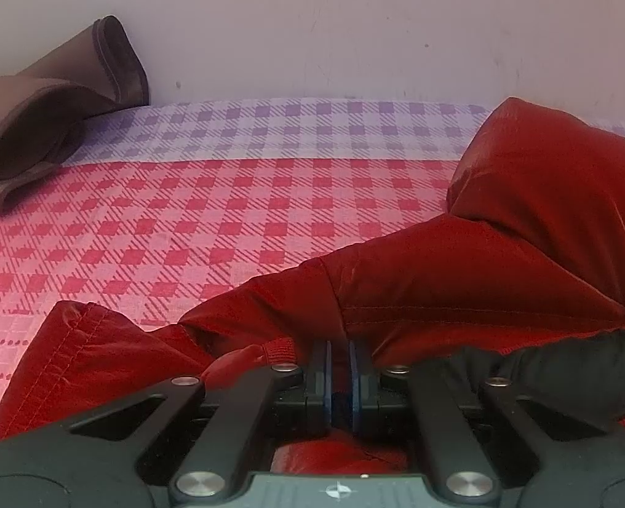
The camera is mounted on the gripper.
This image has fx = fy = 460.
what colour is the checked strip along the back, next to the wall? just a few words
light purple and white
From this vantage point, how far off is the spot at x=82, y=4 in centimetres? A rough figure will do.
35
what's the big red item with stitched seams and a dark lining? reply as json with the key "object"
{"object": "jacket"}
What distance is there between the red padded jacket at x=558, y=226 and the folded brown cloth at x=23, y=127 in centimetres? A rough figure will do.
35
From where the camera is, is the red padded jacket at x=558, y=226 the more distant one compared to the spot at x=88, y=250? Return a boolean.
false
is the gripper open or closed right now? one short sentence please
the gripper is almost fully closed.
